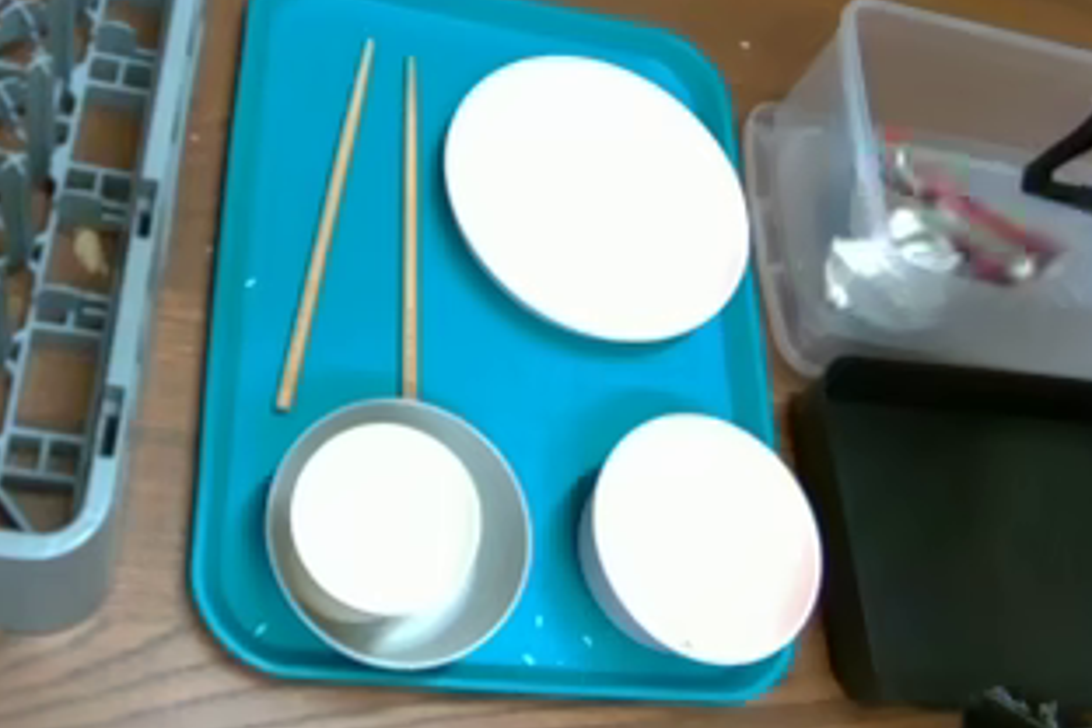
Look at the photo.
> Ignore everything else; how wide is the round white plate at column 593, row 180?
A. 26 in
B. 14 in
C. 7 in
C.
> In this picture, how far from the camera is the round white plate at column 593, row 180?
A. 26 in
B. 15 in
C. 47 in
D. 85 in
A.
